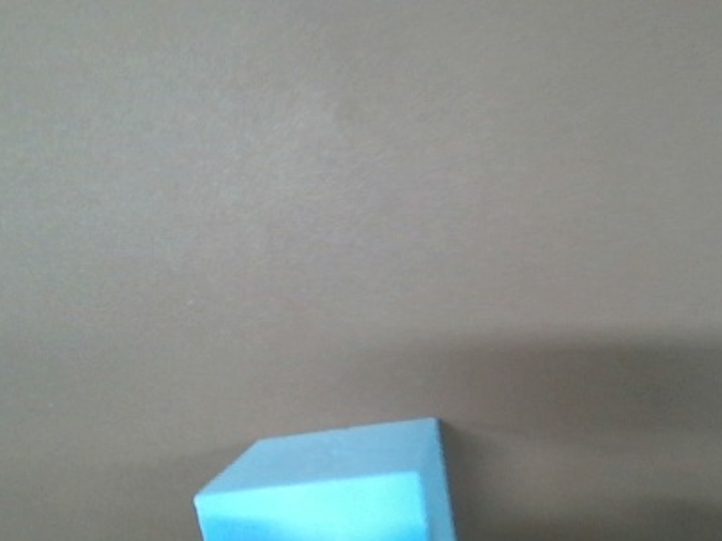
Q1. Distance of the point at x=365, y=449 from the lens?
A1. Roughly 18.8 cm from the viewpoint.

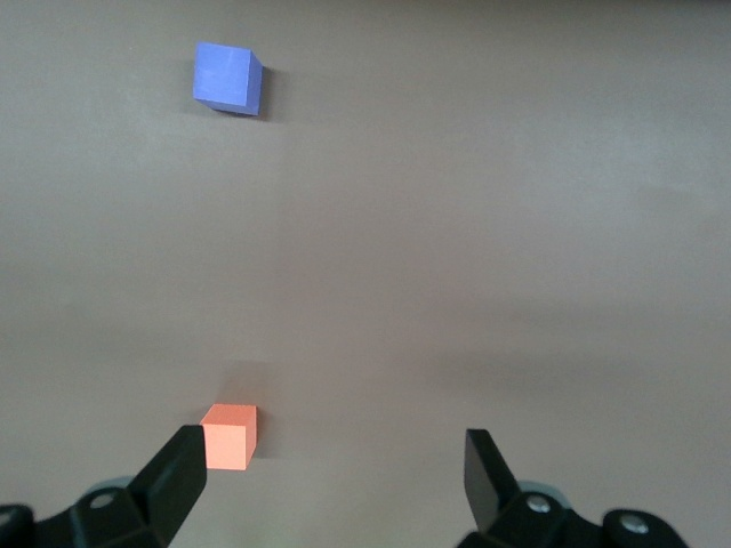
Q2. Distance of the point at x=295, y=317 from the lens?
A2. Roughly 60.4 cm from the viewpoint.

